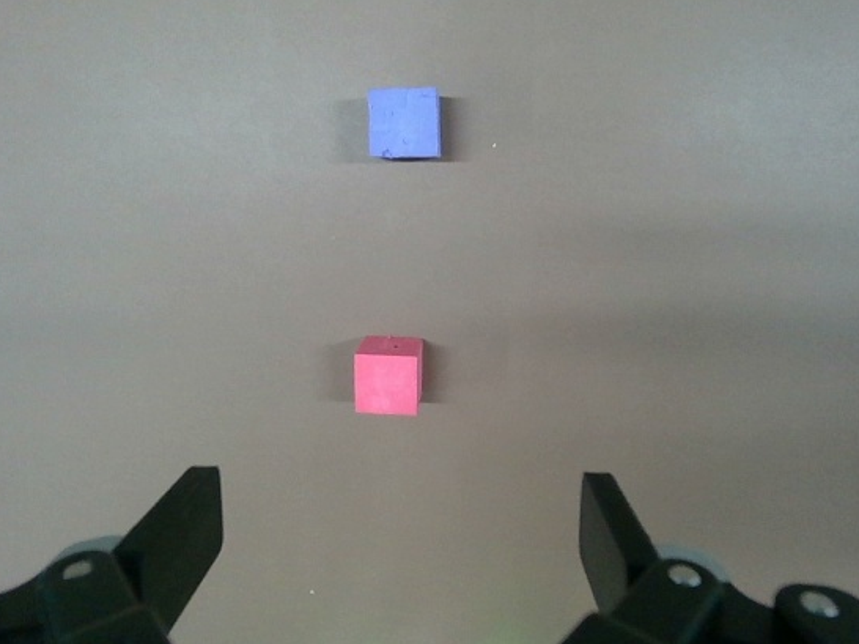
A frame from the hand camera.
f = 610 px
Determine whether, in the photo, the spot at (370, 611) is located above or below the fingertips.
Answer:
below
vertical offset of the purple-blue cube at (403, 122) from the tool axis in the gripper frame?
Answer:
16.4cm up
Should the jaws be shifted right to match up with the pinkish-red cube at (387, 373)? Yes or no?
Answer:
no
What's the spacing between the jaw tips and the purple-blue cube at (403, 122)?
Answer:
around 42.2cm
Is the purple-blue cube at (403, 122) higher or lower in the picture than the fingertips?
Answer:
higher
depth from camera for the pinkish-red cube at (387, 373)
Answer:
around 57.9cm
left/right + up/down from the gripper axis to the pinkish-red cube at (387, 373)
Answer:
4.1cm left; 6.7cm down
